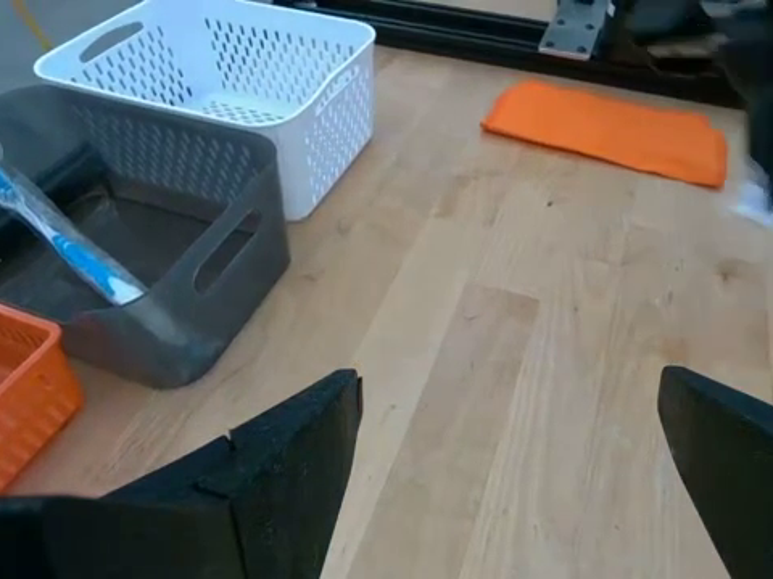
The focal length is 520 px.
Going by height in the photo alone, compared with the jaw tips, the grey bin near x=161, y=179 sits higher.
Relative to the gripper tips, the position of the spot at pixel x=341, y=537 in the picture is lower.
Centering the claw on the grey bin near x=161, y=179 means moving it 9 in left and 0 in up.
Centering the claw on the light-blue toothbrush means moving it 11 in left and 0 in up.
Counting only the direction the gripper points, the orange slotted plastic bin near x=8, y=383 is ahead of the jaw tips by 4 in.
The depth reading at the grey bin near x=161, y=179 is 14 in.
